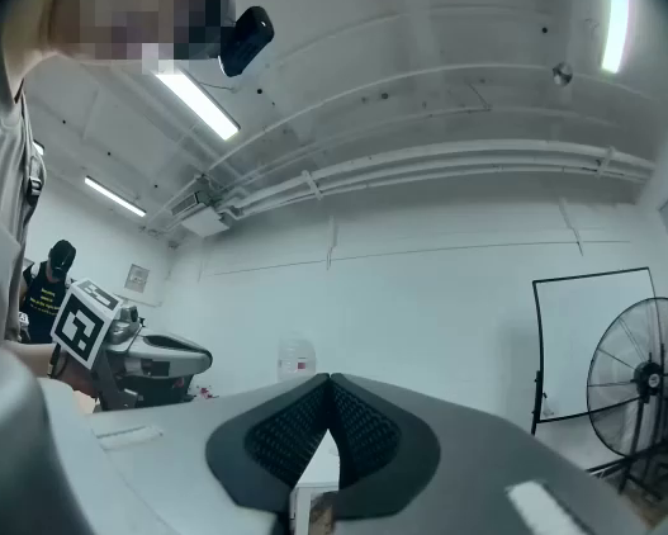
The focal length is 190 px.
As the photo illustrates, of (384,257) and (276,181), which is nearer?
(384,257)

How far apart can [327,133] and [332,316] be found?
214.0 cm

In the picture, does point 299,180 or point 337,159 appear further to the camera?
point 337,159

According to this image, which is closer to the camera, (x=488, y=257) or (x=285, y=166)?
(x=488, y=257)

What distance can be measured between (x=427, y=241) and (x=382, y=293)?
631mm

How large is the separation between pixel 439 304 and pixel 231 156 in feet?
9.668

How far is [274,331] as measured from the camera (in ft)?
6.395

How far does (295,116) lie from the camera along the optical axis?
140.4cm

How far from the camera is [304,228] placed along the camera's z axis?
7.715 ft

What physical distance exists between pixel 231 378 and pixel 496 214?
3.350m

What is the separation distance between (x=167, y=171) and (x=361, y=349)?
3.687 meters

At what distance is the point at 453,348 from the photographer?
1216mm

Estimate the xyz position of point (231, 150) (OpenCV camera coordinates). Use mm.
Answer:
(-1048, -1223, 1688)

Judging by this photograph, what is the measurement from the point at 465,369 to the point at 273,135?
3132 mm

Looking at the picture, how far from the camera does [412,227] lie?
1.745 metres

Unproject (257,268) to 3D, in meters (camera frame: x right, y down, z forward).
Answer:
(-1.010, 0.001, 2.447)

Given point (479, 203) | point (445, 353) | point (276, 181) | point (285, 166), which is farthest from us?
point (276, 181)

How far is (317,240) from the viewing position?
2.181 meters

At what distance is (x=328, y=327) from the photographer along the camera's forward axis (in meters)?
1.707

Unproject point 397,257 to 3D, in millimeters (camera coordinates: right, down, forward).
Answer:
(574, -90, 1692)

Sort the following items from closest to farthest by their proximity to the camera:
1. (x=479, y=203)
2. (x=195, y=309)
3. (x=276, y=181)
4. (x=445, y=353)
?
(x=445, y=353)
(x=479, y=203)
(x=276, y=181)
(x=195, y=309)

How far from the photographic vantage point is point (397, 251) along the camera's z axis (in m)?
1.716

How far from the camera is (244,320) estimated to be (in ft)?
7.249
